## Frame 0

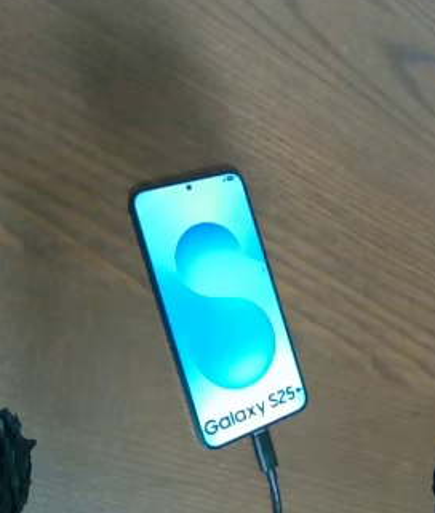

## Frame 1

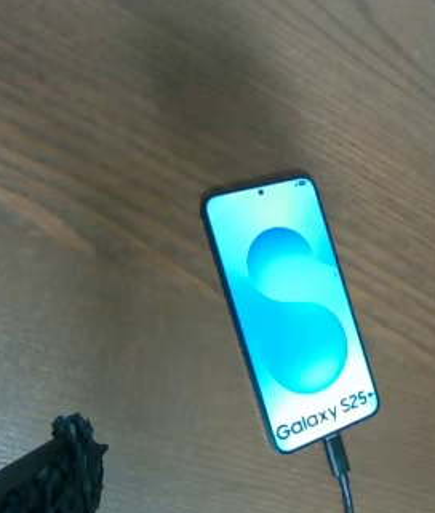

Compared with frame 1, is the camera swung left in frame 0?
no

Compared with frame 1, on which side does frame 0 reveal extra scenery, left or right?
right

